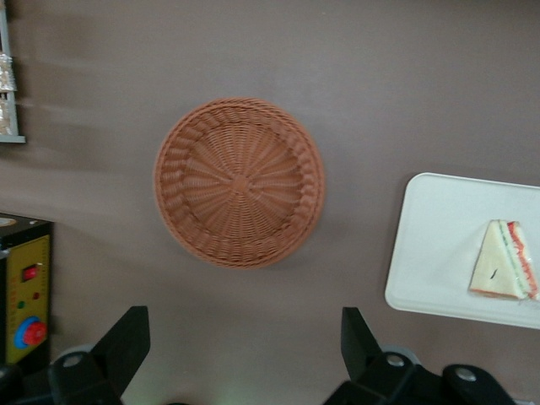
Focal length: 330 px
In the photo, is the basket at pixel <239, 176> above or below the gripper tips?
above
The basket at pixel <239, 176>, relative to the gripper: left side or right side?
left
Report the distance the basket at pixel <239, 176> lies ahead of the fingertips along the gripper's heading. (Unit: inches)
17.3in
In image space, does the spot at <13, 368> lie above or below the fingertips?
below
